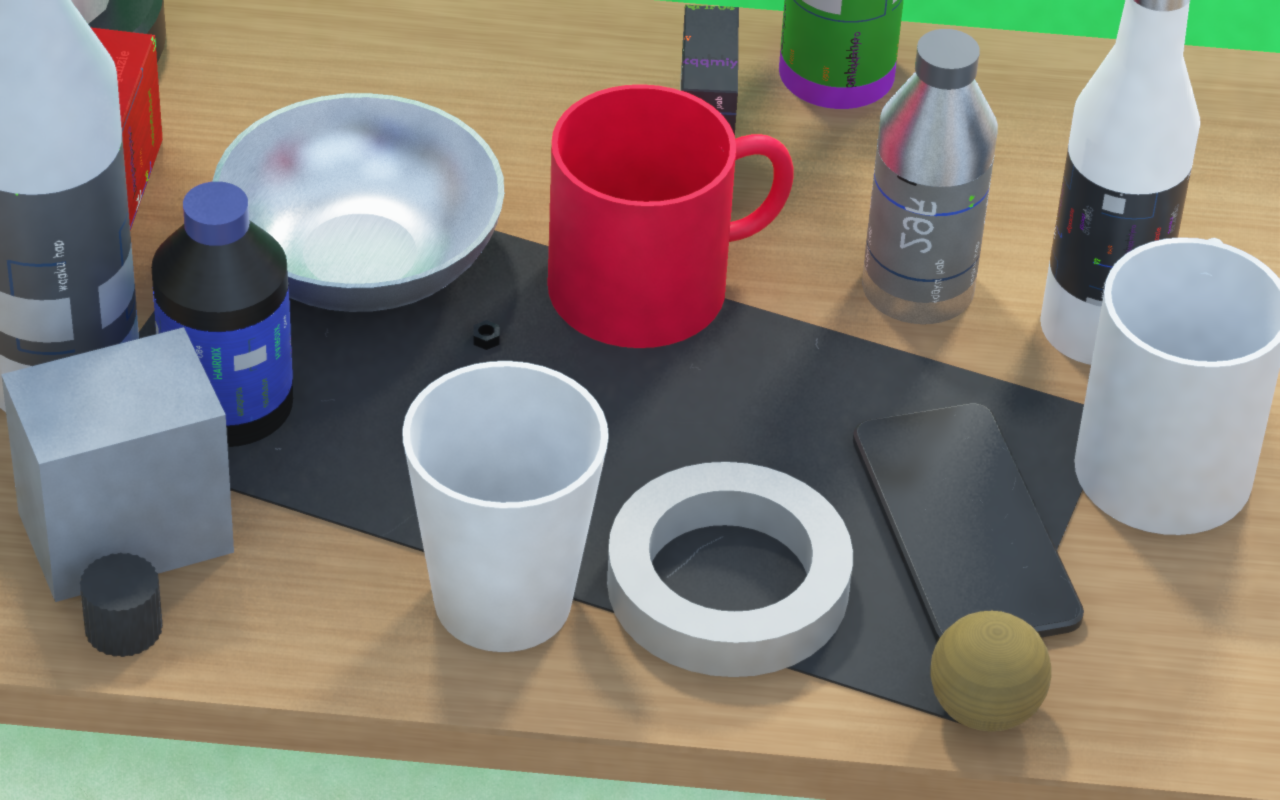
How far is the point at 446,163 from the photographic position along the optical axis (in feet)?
6.017

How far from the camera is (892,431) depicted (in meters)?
1.734

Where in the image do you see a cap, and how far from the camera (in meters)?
(121,604), 1.608 meters

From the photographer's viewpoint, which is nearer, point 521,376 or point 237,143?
point 521,376

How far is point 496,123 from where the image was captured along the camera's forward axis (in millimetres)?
1899

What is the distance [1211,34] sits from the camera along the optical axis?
2191 millimetres

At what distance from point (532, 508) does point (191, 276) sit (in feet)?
0.717

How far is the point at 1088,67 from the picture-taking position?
1951 millimetres

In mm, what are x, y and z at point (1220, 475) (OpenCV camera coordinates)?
(272, 35, 1680)

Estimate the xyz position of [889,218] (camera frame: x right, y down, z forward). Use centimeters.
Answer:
(12.3, -8.9, 176.4)

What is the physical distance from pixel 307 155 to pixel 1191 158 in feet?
1.486

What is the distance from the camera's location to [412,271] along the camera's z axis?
5.928 feet

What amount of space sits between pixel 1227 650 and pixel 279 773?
0.895 m

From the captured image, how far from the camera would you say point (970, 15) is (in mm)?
2197

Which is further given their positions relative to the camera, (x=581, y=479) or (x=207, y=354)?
(x=207, y=354)

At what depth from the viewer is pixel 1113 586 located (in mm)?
1681

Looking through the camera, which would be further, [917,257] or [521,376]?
[917,257]

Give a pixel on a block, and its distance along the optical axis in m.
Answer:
[120,458], 1.600 m

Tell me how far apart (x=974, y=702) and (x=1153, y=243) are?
24.8cm
